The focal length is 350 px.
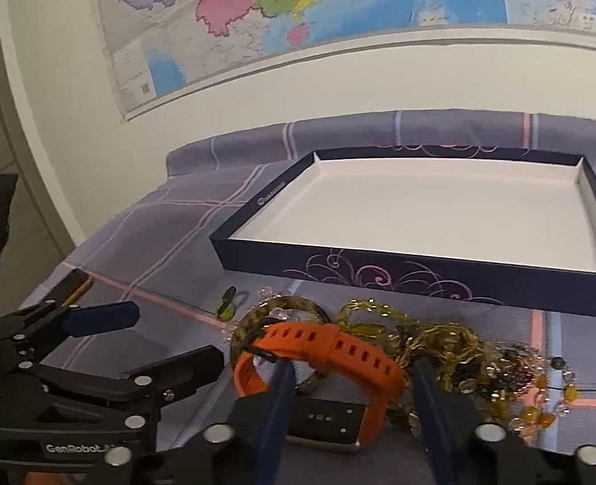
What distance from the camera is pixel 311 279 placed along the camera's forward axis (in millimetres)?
246

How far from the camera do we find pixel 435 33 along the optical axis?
13.54 inches

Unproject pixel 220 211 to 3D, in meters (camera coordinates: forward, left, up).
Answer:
(0.394, 0.090, 0.036)

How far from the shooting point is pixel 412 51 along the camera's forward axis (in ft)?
1.230

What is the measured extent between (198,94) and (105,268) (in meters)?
0.373

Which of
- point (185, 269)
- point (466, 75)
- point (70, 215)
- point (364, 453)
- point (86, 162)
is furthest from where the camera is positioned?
point (70, 215)

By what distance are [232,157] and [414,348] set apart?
0.509 metres

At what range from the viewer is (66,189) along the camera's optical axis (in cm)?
121.3

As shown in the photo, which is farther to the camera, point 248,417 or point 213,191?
point 213,191

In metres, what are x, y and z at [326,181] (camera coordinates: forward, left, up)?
(0.388, -0.031, 0.069)

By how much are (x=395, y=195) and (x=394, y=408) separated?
0.218 m

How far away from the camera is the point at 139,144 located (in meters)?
0.773

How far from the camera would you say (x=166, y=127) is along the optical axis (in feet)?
2.255

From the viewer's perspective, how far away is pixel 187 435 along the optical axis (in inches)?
6.42

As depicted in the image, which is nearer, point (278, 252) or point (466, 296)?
point (466, 296)

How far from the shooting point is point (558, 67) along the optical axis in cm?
28.2

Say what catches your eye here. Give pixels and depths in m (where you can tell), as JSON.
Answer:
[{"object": "orange watch", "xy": [326, 351], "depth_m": 0.111}, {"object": "open box", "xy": [462, 282], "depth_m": 0.179}, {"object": "yellow necklaces", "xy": [462, 351]}]

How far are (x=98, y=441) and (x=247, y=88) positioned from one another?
0.547 metres
